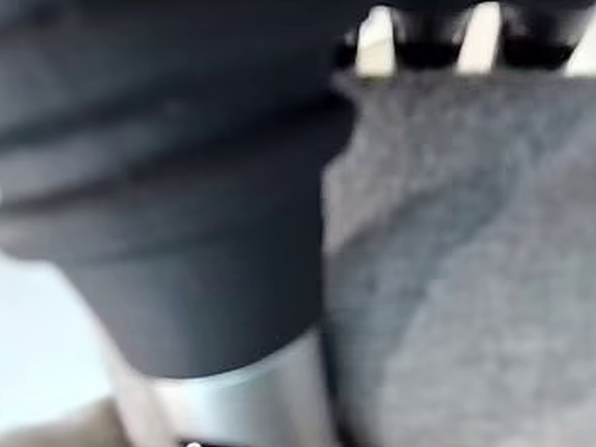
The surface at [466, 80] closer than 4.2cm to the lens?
nope
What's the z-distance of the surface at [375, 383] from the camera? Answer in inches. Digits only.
4
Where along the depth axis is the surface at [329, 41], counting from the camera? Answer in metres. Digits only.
0.07
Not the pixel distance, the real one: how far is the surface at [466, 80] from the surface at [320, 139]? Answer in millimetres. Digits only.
50
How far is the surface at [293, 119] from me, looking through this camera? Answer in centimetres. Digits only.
6
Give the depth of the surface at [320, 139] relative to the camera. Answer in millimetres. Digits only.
68
